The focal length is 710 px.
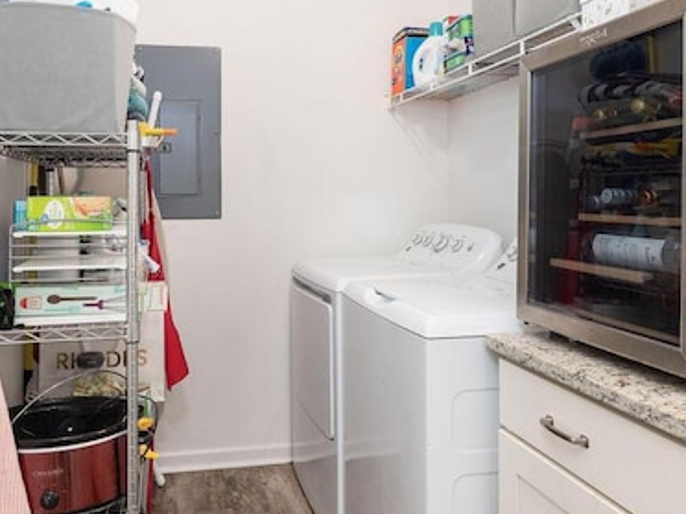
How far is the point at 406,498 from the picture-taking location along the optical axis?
1.76 metres

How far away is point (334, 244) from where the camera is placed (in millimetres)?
3288

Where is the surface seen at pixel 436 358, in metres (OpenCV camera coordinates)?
(0.21, 0.23, 1.62)

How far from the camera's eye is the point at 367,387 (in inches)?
82.7

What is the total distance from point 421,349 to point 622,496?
626 mm

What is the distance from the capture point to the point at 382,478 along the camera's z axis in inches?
76.8

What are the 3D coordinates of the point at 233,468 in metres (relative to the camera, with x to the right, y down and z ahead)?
(-0.49, 0.95, 3.24)

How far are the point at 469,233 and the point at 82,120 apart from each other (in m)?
1.48

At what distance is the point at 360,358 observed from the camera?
2.17m

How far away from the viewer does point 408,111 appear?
131 inches

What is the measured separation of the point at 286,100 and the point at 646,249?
229 centimetres

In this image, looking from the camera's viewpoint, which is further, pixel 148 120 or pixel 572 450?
pixel 148 120

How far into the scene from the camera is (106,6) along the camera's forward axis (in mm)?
1863

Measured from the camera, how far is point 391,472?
1873 mm

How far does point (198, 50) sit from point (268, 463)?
6.17ft

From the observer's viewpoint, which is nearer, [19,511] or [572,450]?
[572,450]

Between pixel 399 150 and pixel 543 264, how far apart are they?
193 centimetres

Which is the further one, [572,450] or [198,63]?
[198,63]

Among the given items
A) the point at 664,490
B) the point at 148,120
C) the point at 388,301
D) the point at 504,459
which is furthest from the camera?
the point at 148,120

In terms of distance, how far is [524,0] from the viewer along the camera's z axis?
1.91m

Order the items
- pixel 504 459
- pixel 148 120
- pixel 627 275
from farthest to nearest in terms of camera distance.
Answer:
pixel 148 120 > pixel 504 459 > pixel 627 275

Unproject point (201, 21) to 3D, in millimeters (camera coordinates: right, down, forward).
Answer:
(-620, -1042, 3116)

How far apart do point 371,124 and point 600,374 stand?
2.30 metres
